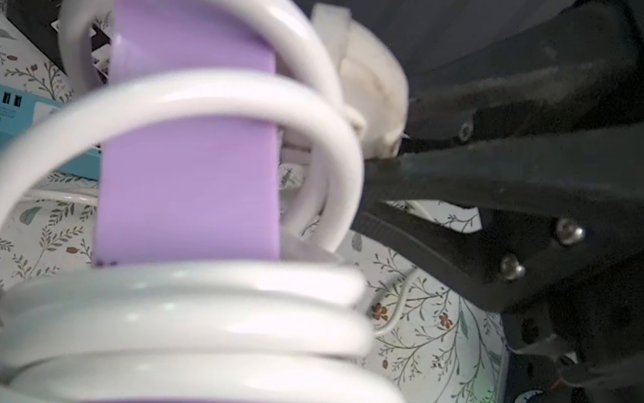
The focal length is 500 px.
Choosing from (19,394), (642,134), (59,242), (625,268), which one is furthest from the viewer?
(59,242)

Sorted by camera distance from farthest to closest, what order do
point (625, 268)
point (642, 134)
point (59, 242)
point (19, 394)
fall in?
point (59, 242) > point (625, 268) > point (642, 134) > point (19, 394)

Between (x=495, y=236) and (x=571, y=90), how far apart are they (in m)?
0.040

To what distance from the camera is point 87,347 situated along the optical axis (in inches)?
2.29

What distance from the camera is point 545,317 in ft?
0.559

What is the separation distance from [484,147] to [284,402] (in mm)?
94

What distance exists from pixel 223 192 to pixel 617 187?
9.4 centimetres

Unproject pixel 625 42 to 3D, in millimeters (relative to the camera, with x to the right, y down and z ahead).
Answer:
(71, -35, 159)

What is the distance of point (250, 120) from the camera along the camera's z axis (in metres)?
0.086

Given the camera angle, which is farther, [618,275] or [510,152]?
[618,275]

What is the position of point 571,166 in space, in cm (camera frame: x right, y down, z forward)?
(5.3, -0.6, 13.9)

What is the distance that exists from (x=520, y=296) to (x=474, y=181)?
51mm

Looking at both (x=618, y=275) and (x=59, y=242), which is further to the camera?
(x=59, y=242)

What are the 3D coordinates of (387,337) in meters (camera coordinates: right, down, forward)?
(0.058, 0.126, 0.516)

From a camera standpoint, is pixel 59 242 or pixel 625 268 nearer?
pixel 625 268

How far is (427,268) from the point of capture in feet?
0.573

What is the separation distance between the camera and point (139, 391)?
0.058 m

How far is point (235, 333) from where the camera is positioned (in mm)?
63

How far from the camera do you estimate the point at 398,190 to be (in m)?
0.144

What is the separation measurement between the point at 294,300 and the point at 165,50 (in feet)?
0.163

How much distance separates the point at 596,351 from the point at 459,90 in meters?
0.079

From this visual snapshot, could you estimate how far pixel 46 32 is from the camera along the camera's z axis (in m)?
0.466

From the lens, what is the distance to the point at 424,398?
0.501 metres
